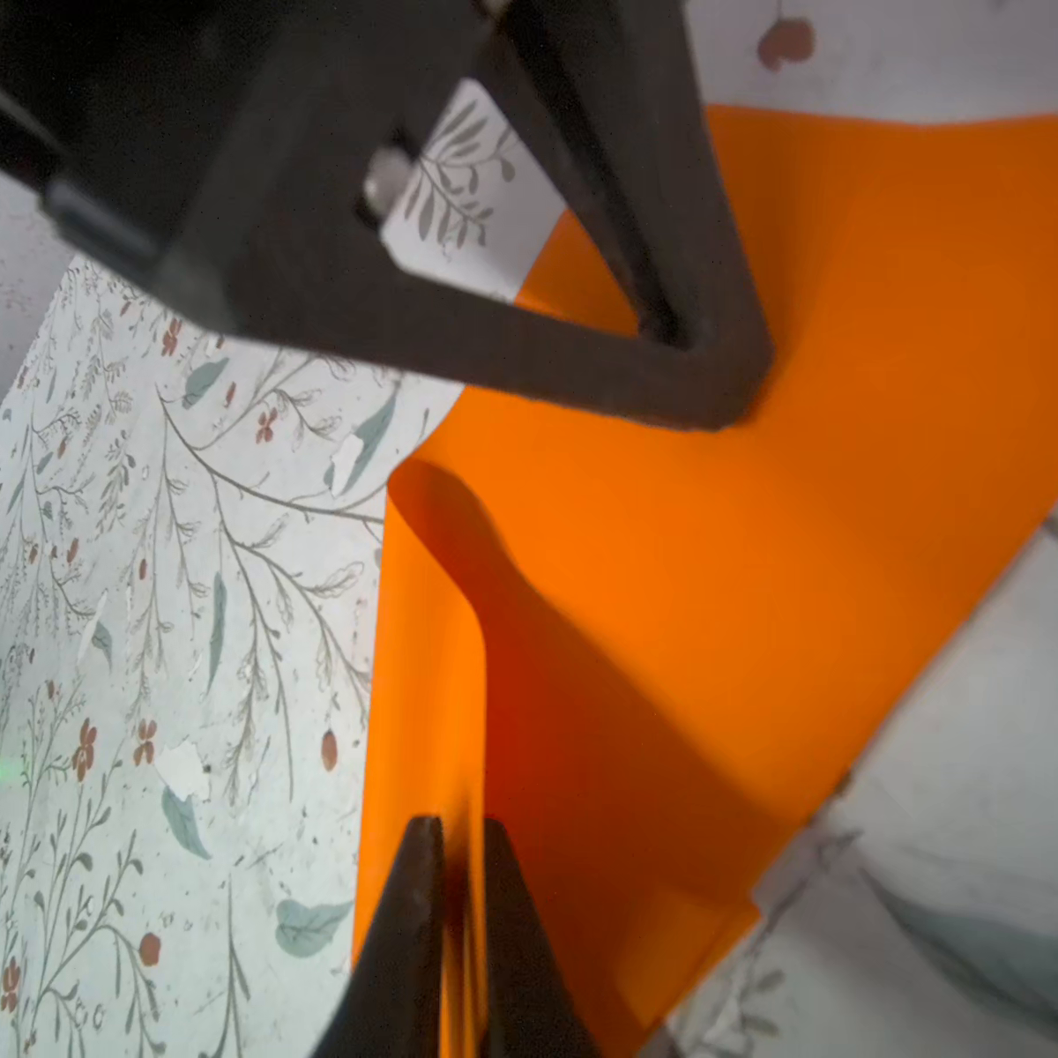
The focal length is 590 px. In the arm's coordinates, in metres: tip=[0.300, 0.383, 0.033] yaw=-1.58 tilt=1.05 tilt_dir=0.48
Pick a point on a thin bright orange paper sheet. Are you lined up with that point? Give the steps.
Thin bright orange paper sheet: at (664, 611)
Going straight down, the gripper lands at: (501, 845)
Error right in the image ≈ 0.036 m
Error up in the image ≈ 0.032 m
Image right, in the arm's axes = (cos(yaw), sin(yaw)) = (cos(-1.58), sin(-1.58)) = (-0.009, -1.000)
Image up, in the arm's axes = (-sin(yaw), cos(yaw)) = (1.000, -0.009)
Move = error right × image right + error up × image up = 0.036 × (-0.009, -1.000) + 0.032 × (1.000, -0.009) = (0.032, -0.036) m
Goal = tip + move = (0.300, 0.383) + (0.032, -0.036) = (0.332, 0.347) m
Distance to move = √(0.032² + (-0.036)²) = 0.048 m
Lined up (within 0.02 m)? 0.048 ≥ 0.02, so no
